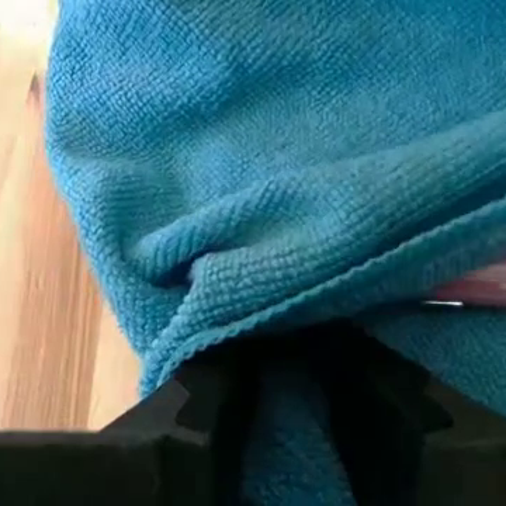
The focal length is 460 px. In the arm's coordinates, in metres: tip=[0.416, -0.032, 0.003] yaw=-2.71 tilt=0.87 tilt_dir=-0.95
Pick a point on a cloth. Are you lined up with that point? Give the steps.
Cloth: pixel (286, 398)
Going straight down, the gripper lands at: (286, 336)
Error right in the picture ≈ 0.001 m
Error up in the picture ≈ -0.016 m
Picture right, in the arm's axes = (cos(yaw), sin(yaw)) = (cos(-2.71), sin(-2.71)) = (-0.908, -0.418)
Picture up, in the arm's axes = (-sin(yaw), cos(yaw)) = (0.418, -0.908)
Move = error right × picture right + error up × picture up = 0.001 × (-0.908, -0.418) + (-0.016) × (0.418, -0.908) = (-0.008, 0.014) m
Target = tip + move = (0.416, -0.032) + (-0.008, 0.014) = (0.408, -0.018) m
Distance to move = √((-0.008)² + 0.014²) = 0.016 m
Lined up (within 0.02 m)? 0.016 < 0.02, so yes
